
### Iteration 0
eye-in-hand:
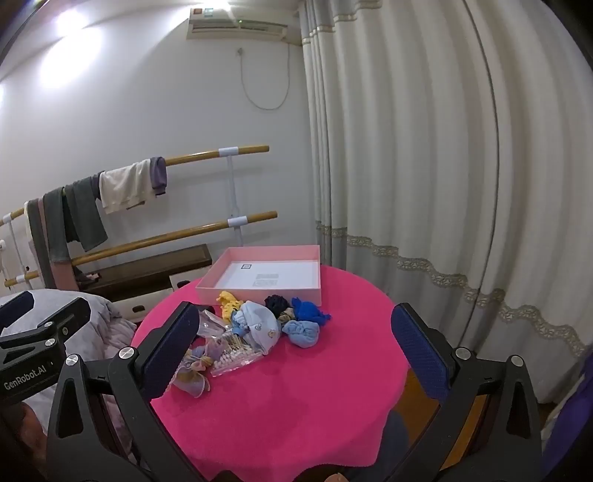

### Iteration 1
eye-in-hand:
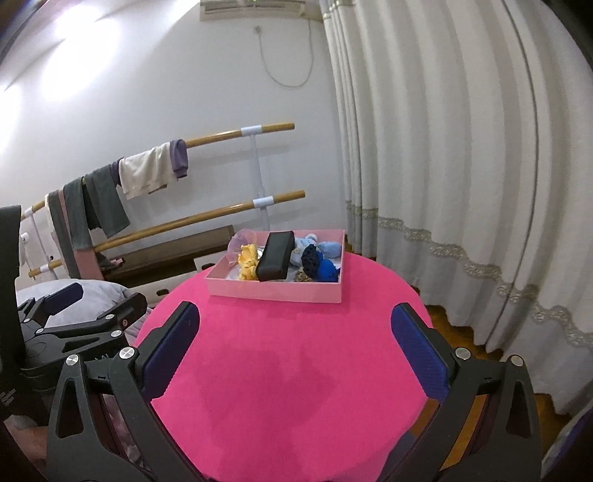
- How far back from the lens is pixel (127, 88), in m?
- 1.05 meters
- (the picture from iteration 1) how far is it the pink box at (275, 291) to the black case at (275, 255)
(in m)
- 0.07 meters
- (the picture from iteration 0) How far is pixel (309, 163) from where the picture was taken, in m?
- 1.95 meters
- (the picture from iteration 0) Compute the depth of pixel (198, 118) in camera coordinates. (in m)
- 1.41 meters
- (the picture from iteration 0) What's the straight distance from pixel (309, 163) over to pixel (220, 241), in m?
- 1.02 meters
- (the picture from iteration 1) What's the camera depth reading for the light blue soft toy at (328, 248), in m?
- 0.54 meters
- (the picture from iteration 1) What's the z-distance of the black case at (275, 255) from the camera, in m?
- 0.44 meters
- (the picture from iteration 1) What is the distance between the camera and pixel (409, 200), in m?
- 1.16 meters
